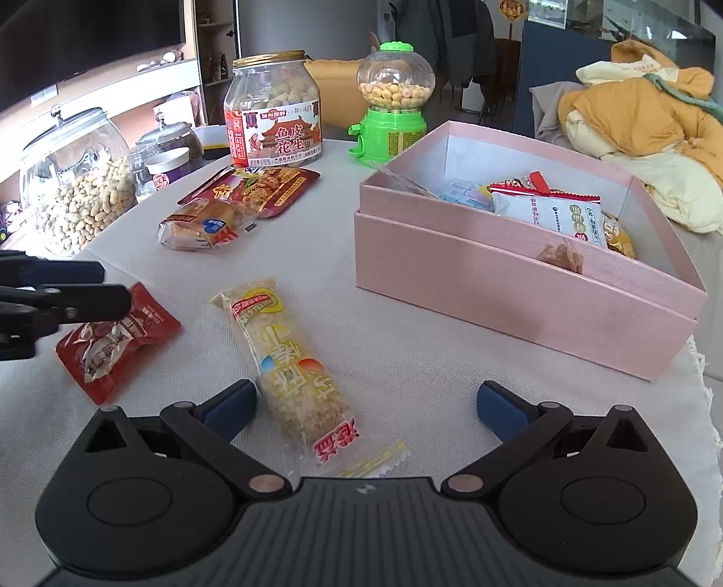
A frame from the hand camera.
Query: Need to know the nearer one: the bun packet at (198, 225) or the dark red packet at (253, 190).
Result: The bun packet is nearer.
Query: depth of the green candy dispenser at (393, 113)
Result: 32.6 cm from the camera.
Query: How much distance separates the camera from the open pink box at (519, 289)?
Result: 15.6 cm, roughly.
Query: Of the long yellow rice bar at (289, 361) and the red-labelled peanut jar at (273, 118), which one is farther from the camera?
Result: The farther one is the red-labelled peanut jar.
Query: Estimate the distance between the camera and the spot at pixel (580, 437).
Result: The spot at pixel (580, 437) sits about 7.2 cm away.
